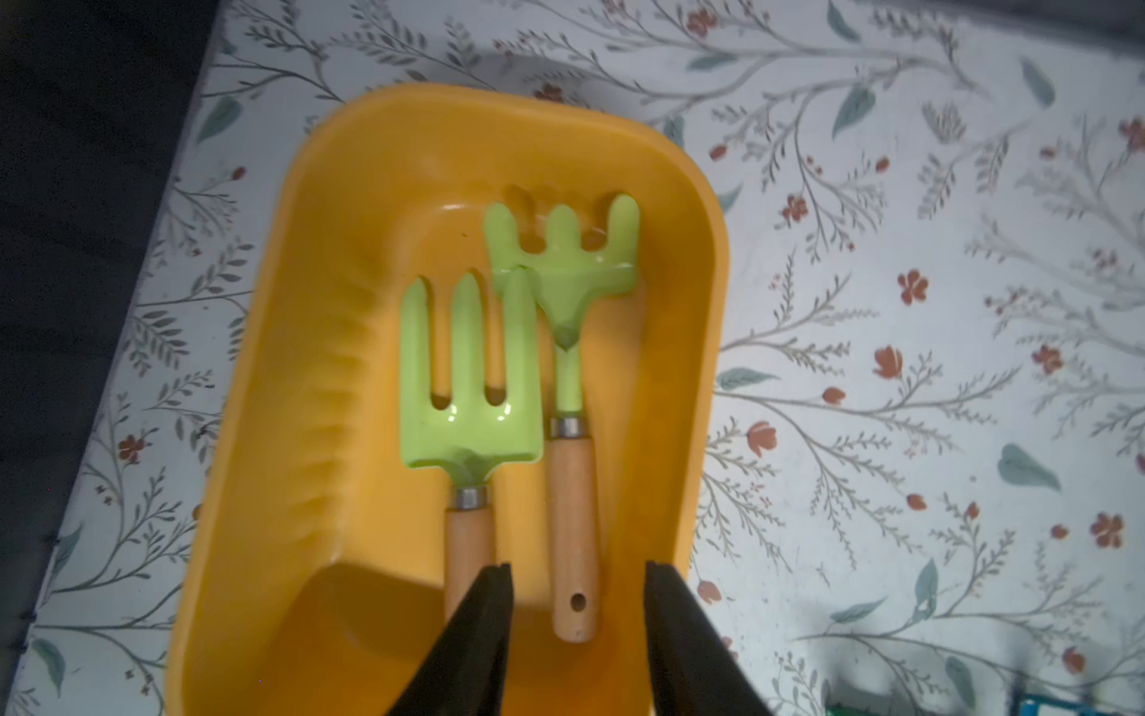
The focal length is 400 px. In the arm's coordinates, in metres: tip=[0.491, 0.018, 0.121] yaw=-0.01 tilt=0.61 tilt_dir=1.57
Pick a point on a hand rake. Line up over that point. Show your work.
Hand rake: at (573, 496)
Spot straight below the gripper: (571, 506)
Gap right in the picture ≈ 0.001 m
Gap up in the picture ≈ 0.004 m
Picture right, in the arm's axes = (cos(yaw), sin(yaw)) = (cos(-0.01), sin(-0.01)) = (1.000, -0.010)
Picture up, in the arm's axes = (-sin(yaw), cos(yaw)) = (0.010, 1.000)
Move = gap right × picture right + gap up × picture up = 0.001 × (1.000, -0.010) + 0.004 × (0.010, 1.000) = (0.001, 0.004) m
New position = tip + move = (0.491, 0.018) + (0.001, 0.004) = (0.492, 0.022) m
Length of the move = √(0.001² + 0.004²) = 0.004 m
Lined up before moving (within 0.02 m)? 0.004 < 0.02, so yes
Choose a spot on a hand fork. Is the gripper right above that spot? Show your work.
Hand fork: at (464, 383)
Spot straight below the gripper: (571, 506)
Gap right in the picture ≈ -0.053 m
Gap up in the picture ≈ 0.053 m
Picture right, in the arm's axes = (cos(yaw), sin(yaw)) = (cos(-0.01), sin(-0.01)) = (1.000, -0.010)
Picture up, in the arm's axes = (-sin(yaw), cos(yaw)) = (0.010, 1.000)
Move = gap right × picture right + gap up × picture up = -0.053 × (1.000, -0.010) + 0.053 × (0.010, 1.000) = (-0.052, 0.054) m
New position = tip + move = (0.491, 0.018) + (-0.052, 0.054) = (0.439, 0.072) m
Length of the move = √((-0.052)² + 0.054²) = 0.075 m
Lined up (within 0.02 m)? 0.075 ≥ 0.02, so no
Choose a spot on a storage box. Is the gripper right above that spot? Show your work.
Storage box: at (297, 372)
Spot straight below the gripper: (571, 506)
Gap right in the picture ≈ -0.112 m
Gap up in the picture ≈ 0.055 m
Picture right, in the arm's axes = (cos(yaw), sin(yaw)) = (cos(-0.01), sin(-0.01)) = (1.000, -0.010)
Picture up, in the arm's axes = (-sin(yaw), cos(yaw)) = (0.010, 1.000)
Move = gap right × picture right + gap up × picture up = -0.112 × (1.000, -0.010) + 0.055 × (0.010, 1.000) = (-0.111, 0.056) m
New position = tip + move = (0.491, 0.018) + (-0.111, 0.056) = (0.380, 0.074) m
Length of the move = √((-0.111)² + 0.056²) = 0.124 m
Lined up (within 0.02 m)? 0.124 ≥ 0.02, so no
